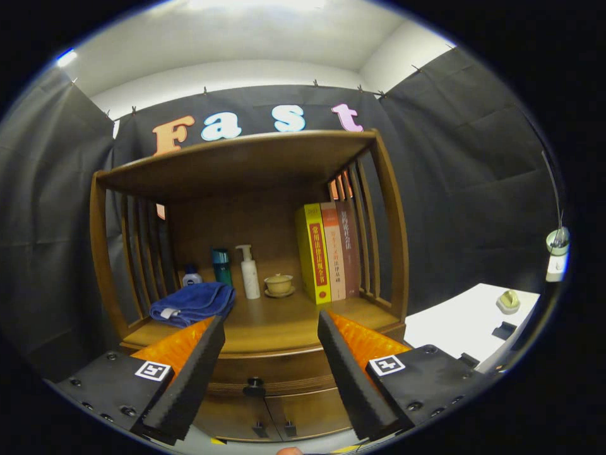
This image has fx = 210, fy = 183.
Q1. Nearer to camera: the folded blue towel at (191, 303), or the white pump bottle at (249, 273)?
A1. the folded blue towel

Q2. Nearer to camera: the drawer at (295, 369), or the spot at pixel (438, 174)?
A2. the drawer at (295, 369)

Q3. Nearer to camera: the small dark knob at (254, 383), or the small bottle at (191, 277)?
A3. the small dark knob

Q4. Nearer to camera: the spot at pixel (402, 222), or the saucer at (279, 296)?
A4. the spot at pixel (402, 222)

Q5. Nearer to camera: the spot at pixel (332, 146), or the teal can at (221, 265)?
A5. the spot at pixel (332, 146)

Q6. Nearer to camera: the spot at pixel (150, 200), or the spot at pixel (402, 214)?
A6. the spot at pixel (402, 214)

